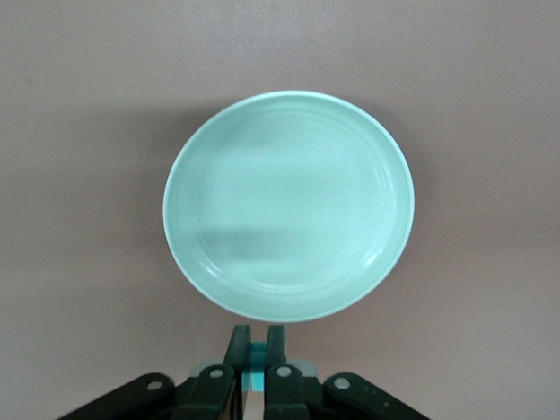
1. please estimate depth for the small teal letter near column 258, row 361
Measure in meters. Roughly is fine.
Roughly 0.14 m.
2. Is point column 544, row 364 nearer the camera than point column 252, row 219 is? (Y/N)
N.
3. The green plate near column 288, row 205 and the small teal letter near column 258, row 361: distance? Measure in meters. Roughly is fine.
Roughly 0.17 m.
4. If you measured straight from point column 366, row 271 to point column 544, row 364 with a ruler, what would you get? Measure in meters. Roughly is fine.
Roughly 0.28 m.
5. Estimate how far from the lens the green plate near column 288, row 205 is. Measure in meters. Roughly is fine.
Roughly 0.30 m.
